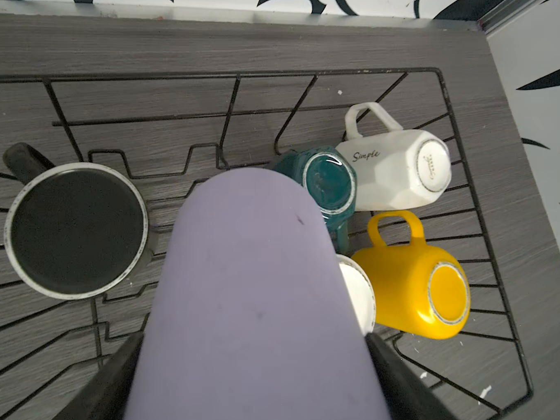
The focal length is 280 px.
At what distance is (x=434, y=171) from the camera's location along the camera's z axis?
27.5 cm

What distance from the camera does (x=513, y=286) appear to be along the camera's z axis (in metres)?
0.506

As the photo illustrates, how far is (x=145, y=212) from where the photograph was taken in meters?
0.174

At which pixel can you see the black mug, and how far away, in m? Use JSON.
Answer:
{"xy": [77, 232], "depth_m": 0.161}

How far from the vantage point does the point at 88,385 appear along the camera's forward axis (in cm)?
6.8

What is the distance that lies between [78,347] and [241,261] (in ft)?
0.882

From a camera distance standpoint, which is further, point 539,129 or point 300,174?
point 539,129

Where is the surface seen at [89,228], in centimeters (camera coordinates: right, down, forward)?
(-12.1, 1.1, 16.3)

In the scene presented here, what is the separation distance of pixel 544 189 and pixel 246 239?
0.771 meters

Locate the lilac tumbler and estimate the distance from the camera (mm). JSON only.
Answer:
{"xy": [253, 300], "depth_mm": 73}

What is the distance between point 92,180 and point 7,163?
0.063 meters

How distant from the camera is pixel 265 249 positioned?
3.43 inches

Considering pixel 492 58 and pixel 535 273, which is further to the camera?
pixel 492 58

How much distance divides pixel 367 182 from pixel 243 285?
241 millimetres

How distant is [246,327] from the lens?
69mm

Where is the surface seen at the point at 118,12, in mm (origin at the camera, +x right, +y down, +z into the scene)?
(-211, -242, 326)

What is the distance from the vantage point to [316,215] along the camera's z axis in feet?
0.381

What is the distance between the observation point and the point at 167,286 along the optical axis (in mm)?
84

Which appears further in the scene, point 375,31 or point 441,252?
point 375,31
